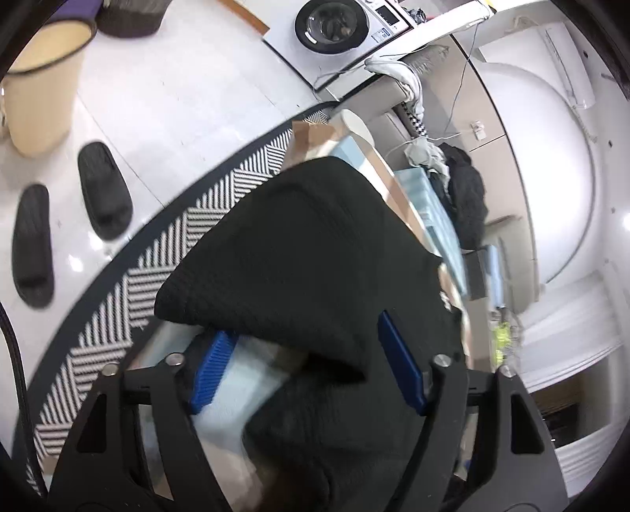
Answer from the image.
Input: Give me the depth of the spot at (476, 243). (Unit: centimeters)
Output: 163.4 cm.
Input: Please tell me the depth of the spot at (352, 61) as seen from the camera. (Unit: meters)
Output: 1.327 m.
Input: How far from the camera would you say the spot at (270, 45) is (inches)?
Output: 55.3 in.
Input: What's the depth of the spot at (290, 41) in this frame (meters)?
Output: 1.325 m.
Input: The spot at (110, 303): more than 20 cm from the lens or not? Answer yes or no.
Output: Yes.
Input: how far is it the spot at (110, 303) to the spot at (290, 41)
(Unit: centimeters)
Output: 192.8 cm.
